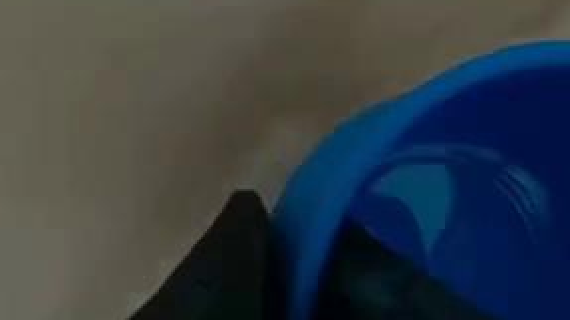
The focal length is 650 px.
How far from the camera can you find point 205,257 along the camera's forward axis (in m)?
0.078

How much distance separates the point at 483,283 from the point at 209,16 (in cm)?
8.2

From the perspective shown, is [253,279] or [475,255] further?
[475,255]

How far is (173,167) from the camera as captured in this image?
5.18 inches

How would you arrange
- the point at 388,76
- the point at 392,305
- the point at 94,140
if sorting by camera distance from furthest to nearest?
the point at 388,76, the point at 94,140, the point at 392,305

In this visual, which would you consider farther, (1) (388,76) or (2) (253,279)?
(1) (388,76)

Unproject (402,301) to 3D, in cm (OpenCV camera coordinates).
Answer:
(1.2, 1.5, 7.1)

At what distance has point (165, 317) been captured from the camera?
0.209ft

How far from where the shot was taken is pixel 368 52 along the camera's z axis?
141mm

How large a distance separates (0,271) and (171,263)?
3.5 centimetres

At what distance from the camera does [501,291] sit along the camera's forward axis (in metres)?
0.145

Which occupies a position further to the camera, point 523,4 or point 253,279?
point 523,4

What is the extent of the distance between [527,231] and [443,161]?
2.4cm

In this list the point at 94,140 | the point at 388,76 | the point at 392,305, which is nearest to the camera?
the point at 392,305

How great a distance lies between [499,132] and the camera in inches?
5.17

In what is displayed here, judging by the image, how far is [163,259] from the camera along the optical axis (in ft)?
0.449

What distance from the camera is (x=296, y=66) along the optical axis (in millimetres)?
136

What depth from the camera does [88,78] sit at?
0.392 feet

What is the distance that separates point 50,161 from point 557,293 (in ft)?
0.353

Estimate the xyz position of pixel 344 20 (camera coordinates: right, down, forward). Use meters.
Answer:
(0.012, -0.030, 0.137)

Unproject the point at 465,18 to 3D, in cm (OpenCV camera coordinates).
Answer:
(4.1, -3.2, 14.8)

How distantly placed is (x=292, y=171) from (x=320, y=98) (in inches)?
0.68

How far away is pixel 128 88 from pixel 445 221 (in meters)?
0.074
